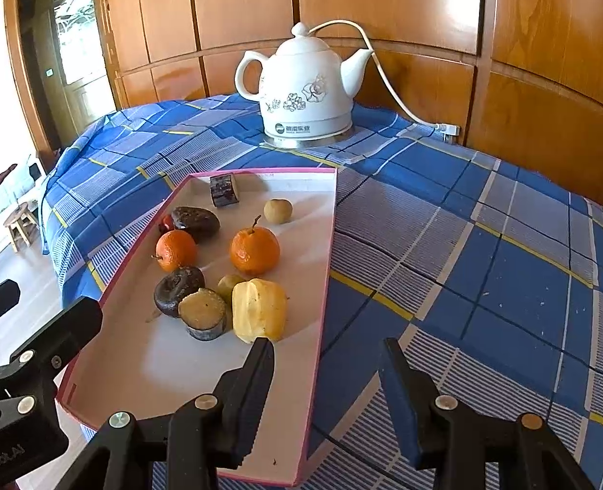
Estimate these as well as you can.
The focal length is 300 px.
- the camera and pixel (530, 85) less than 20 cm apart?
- No.
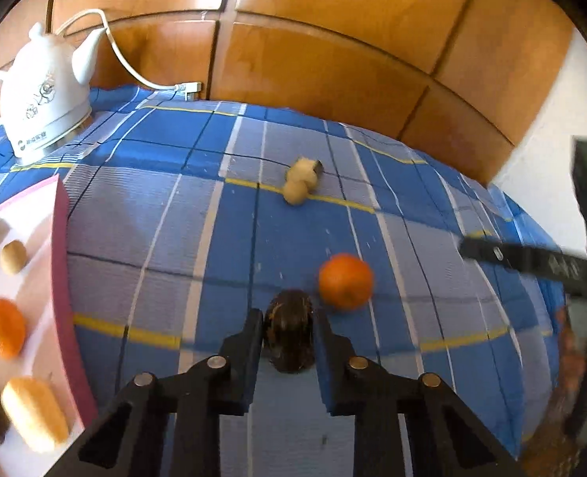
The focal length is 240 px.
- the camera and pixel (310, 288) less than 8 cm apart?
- No.
